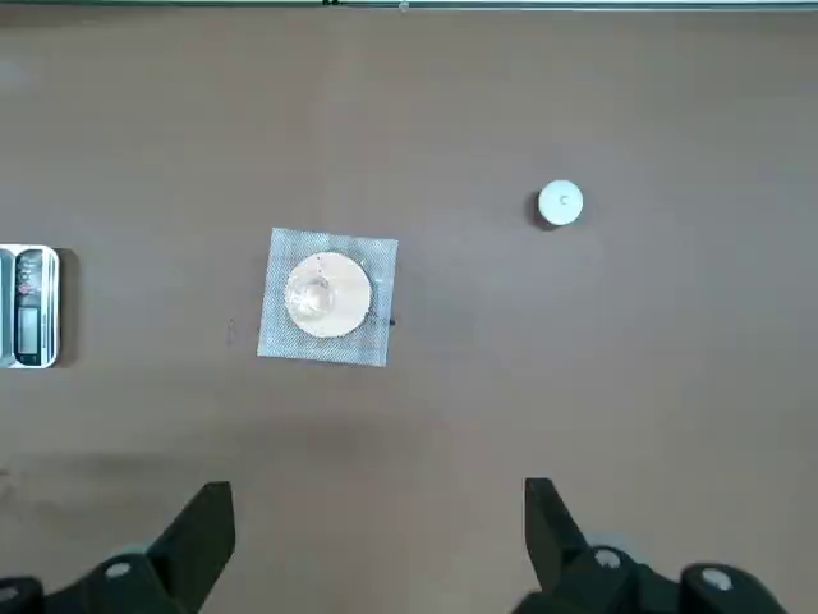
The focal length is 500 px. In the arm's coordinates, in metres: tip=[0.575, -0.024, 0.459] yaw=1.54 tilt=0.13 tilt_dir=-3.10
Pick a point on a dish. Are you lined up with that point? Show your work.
Dish: at (327, 296)
Where the gripper would land: (408, 357)
Gap right in the picture ≈ -0.075 m
Gap up in the picture ≈ 0.072 m
Picture right, in the arm's axes = (cos(yaw), sin(yaw)) = (cos(1.54), sin(1.54)) = (0.031, 1.000)
Picture up, in the arm's axes = (-sin(yaw), cos(yaw)) = (-1.000, 0.031)
Move = gap right × picture right + gap up × picture up = -0.075 × (0.031, 1.000) + 0.072 × (-1.000, 0.031) = (-0.074, -0.073) m
Goal = tip + move = (0.575, -0.024) + (-0.074, -0.073) = (0.501, -0.097) m
Distance to move = √((-0.074)² + (-0.073)²) = 0.104 m
Lined up (within 0.02 m)? 0.104 ≥ 0.02, so no
